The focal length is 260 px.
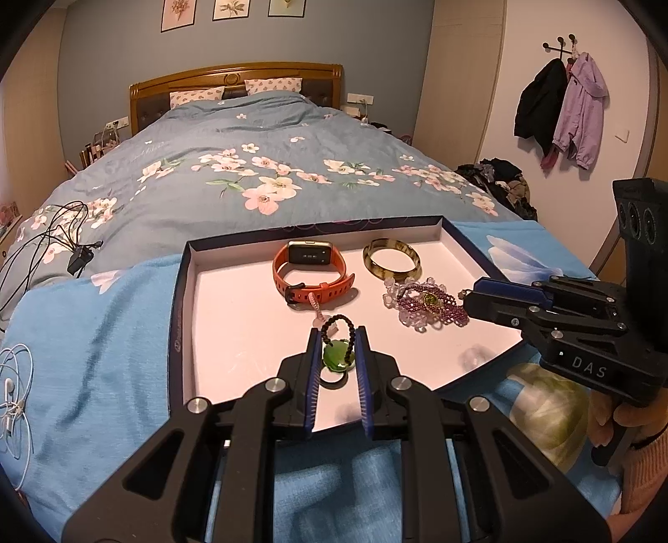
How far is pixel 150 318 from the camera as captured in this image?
17.8 centimetres

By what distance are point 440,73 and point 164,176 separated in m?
2.434

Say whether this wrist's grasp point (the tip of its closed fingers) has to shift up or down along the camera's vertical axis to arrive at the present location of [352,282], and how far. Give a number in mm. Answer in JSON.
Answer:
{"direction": "up", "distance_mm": 24}

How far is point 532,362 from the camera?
0.182m

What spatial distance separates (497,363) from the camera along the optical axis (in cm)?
18.2

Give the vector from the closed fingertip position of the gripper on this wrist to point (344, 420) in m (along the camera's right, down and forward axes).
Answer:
(0.005, 0.062, 0.014)

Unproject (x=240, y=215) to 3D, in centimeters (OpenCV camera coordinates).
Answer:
(-16.6, -9.4, 41.7)

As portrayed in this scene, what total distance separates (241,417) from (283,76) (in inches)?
87.08

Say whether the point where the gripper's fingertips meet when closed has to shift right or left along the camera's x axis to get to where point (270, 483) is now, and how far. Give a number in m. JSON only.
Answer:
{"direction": "left", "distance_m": 0.016}

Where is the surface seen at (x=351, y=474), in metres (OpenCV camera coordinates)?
(0.009, 0.122, 0.117)

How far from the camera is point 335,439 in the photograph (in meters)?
0.135

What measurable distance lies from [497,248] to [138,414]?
44.7 cm

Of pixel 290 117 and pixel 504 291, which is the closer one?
pixel 504 291

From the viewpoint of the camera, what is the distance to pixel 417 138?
2317 mm

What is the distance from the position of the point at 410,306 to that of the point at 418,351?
0.133 ft

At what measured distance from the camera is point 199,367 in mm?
158

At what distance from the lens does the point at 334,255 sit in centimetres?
24.2

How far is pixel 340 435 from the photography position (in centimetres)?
13.7

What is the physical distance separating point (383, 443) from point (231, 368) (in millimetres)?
116

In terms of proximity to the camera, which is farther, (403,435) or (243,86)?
(243,86)

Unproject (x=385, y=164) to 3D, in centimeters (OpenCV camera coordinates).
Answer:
(17.3, -37.4, 84.9)

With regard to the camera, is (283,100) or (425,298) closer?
(425,298)

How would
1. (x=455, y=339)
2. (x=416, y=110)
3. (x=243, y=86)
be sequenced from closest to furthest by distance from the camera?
(x=455, y=339), (x=243, y=86), (x=416, y=110)

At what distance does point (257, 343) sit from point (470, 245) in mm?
247

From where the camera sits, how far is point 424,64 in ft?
5.996

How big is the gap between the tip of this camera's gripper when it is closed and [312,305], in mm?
81

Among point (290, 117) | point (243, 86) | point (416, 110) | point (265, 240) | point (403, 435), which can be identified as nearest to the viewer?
point (403, 435)
